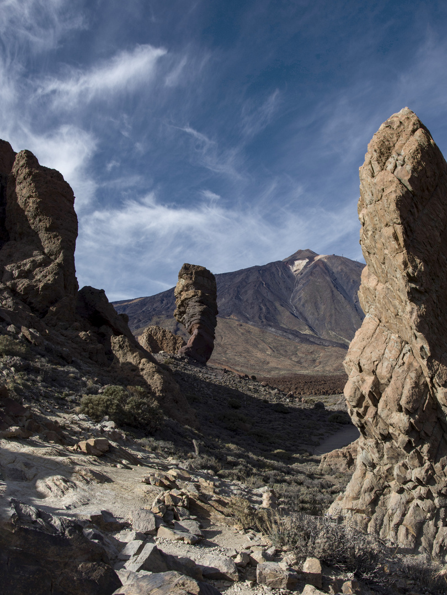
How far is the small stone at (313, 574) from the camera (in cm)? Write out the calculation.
Edge pixels: (314, 557), (314, 586)
Actual size: about 29.3 cm
Apparent size = 586 - 557 = 29 px
Focal length: about 420 px
Distance from the camera = focal length * actual size / apparent size = 420 * 29.3 / 29 = 424.3 cm
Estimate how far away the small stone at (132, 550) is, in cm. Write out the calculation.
Edge pixels: (117, 556), (143, 543)
Actual size: about 28.9 cm
Apparent size = sqrt((143 - 117)^2 + (556 - 543)^2) = 29 px
Distance from the camera = focal length * actual size / apparent size = 420 * 28.9 / 29 = 418.6 cm
